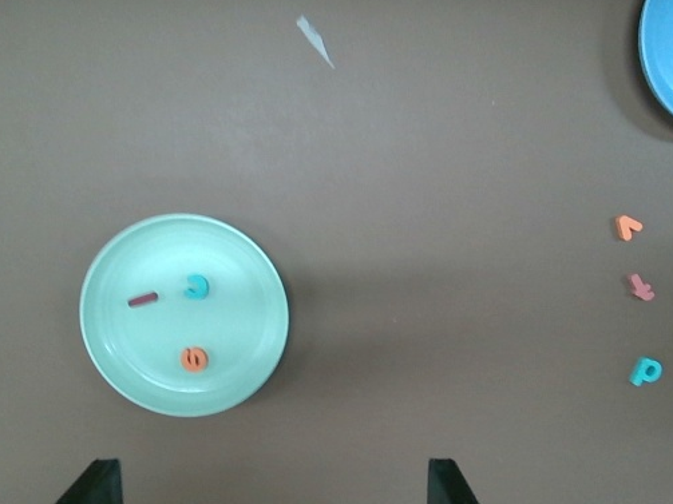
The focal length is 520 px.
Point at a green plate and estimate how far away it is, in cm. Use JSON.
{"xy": [161, 256], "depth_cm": 50.5}
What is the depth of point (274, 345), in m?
0.510
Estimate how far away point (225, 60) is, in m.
0.486
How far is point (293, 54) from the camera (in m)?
0.488
